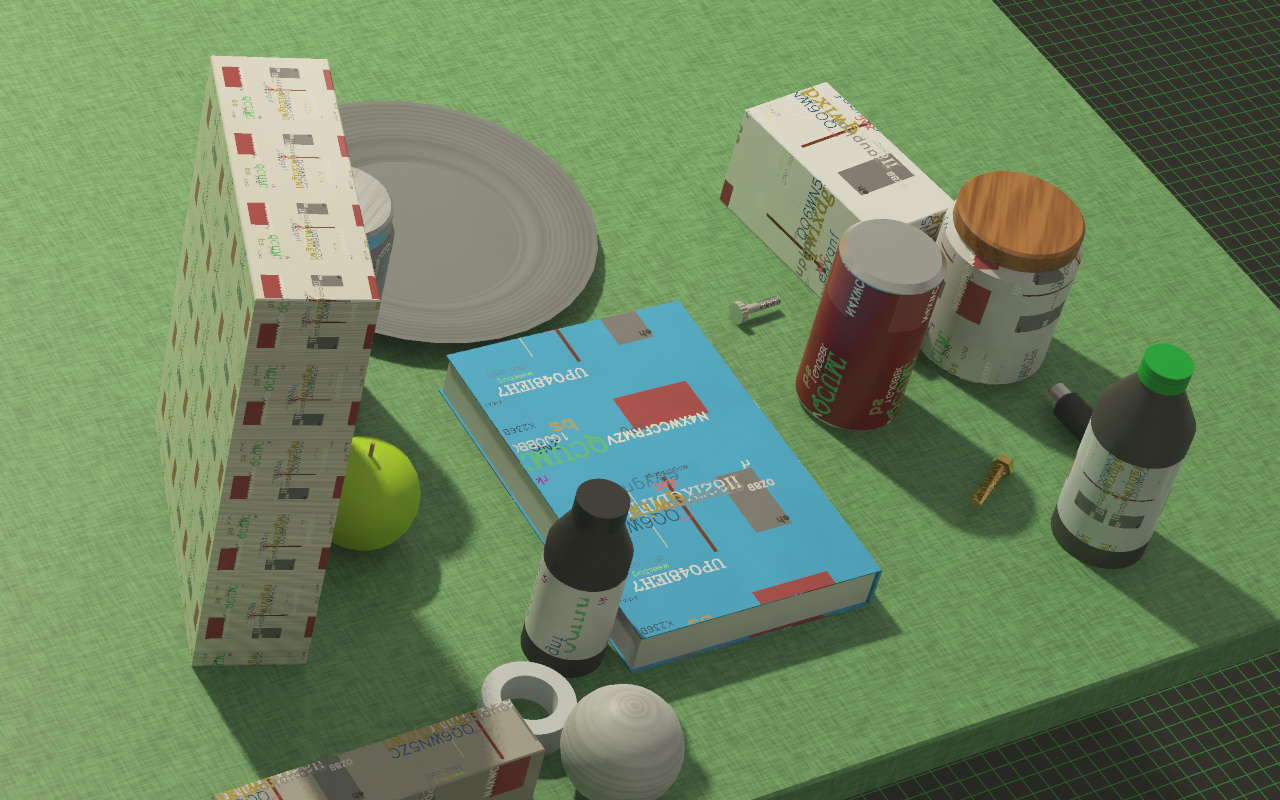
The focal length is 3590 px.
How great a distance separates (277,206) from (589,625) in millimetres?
310

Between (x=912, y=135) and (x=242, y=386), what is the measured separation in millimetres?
742

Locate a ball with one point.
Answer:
(622, 744)

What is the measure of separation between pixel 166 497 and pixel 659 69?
54.8 centimetres

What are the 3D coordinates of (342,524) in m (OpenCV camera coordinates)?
(-0.165, 0.069, 1.995)

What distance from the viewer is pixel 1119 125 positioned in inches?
155.77

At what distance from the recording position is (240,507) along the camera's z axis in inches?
73.31

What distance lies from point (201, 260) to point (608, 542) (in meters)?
0.265

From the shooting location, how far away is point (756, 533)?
6.769 feet

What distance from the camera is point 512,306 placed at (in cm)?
219.0

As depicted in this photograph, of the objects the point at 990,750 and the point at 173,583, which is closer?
the point at 173,583

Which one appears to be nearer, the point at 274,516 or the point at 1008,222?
the point at 274,516

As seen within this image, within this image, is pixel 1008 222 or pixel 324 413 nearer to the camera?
pixel 324 413

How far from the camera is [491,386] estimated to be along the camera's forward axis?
6.915ft

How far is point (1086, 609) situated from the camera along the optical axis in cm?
211.5

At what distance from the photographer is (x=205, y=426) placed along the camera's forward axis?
1.901 meters

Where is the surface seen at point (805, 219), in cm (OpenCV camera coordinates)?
(10.4, -11.4, 225.7)

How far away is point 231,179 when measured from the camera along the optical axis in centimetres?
182.7
